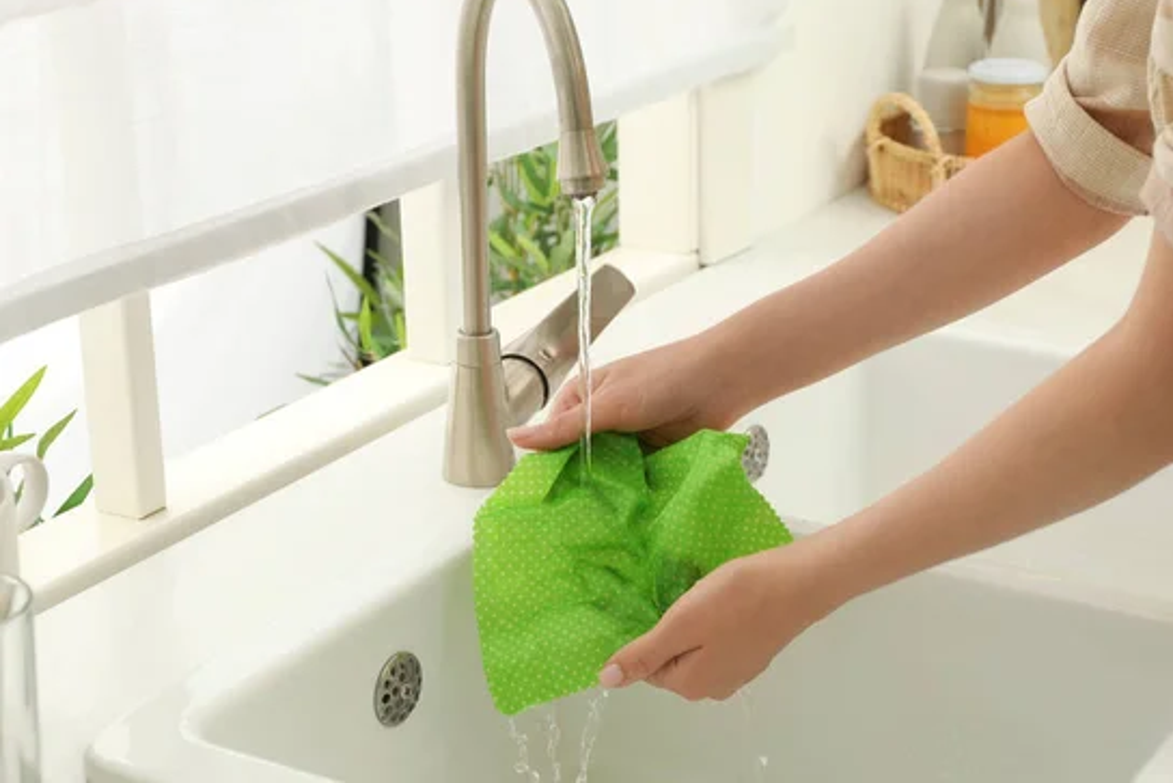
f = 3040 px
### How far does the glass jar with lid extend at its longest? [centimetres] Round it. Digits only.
9

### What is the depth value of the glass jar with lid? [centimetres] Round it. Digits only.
262

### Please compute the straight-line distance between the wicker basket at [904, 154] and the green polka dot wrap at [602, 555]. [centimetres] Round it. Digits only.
87

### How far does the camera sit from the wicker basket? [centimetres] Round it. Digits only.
261

